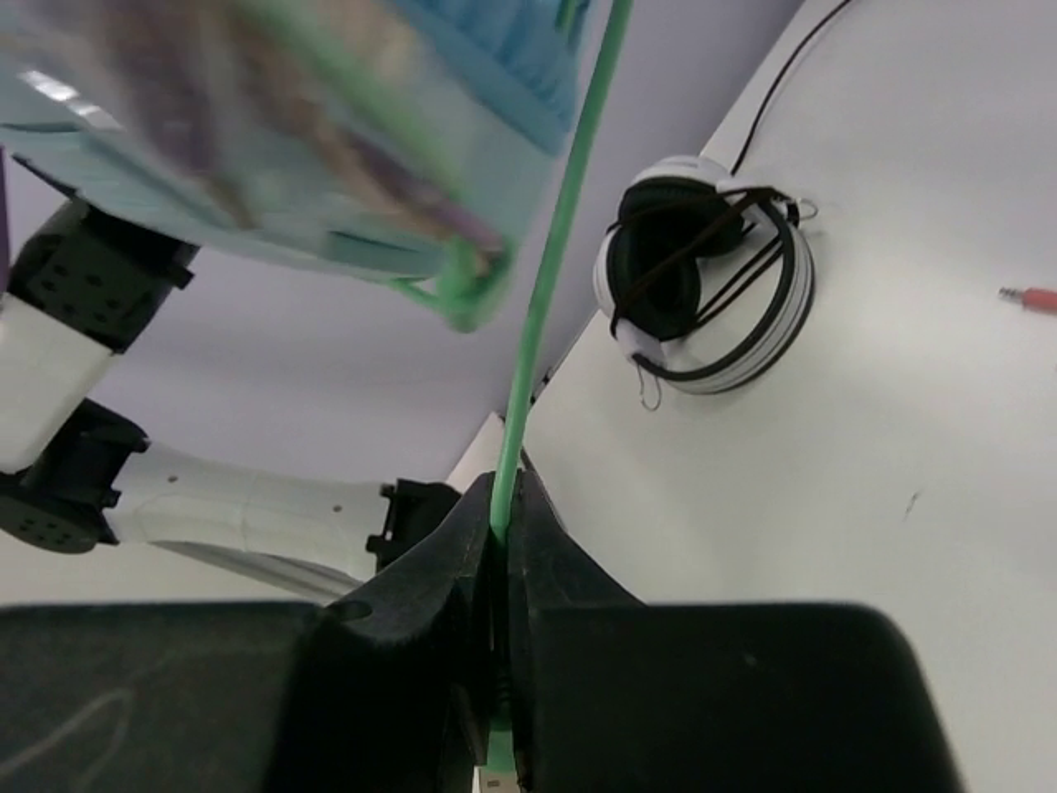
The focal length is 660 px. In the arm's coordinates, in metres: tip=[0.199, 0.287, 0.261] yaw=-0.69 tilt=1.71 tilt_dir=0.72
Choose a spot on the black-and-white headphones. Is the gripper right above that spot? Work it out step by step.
Black-and-white headphones: pixel (714, 273)
Going straight down, the gripper lands at: (1023, 766)
Gap right in the image: about -0.016 m
Gap up in the image: about 0.394 m
Image right, in the arm's axes = (cos(yaw), sin(yaw)) = (cos(-0.69), sin(-0.69)) = (0.771, -0.637)
Image up, in the arm's axes = (-sin(yaw), cos(yaw)) = (0.637, 0.771)
Move = gap right * image right + gap up * image up = -0.016 * (0.771, -0.637) + 0.394 * (0.637, 0.771) = (0.239, 0.314) m
New position = tip + move = (0.199, 0.287) + (0.239, 0.314) = (0.438, 0.601) m
Distance to move = sqrt(0.239^2 + 0.314^2) = 0.395 m
Lined up (within 0.02 m)? 0.395 >= 0.02, so no
